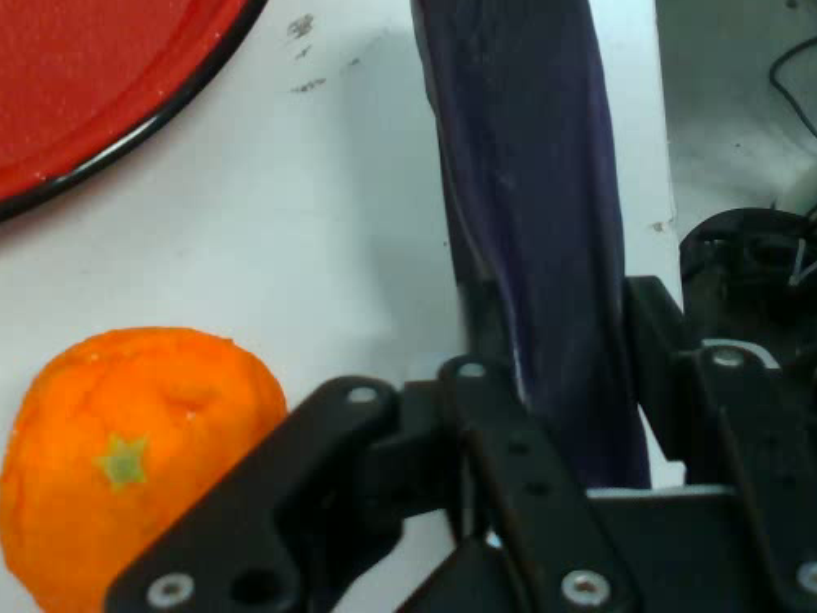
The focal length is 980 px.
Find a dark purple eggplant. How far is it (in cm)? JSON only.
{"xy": [527, 189], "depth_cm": 18.5}
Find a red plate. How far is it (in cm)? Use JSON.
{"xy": [48, 26], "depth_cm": 26.1}
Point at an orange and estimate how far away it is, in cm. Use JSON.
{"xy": [134, 458], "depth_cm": 17.6}
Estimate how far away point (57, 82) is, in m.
0.254
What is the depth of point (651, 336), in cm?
17.1
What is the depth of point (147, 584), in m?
0.102
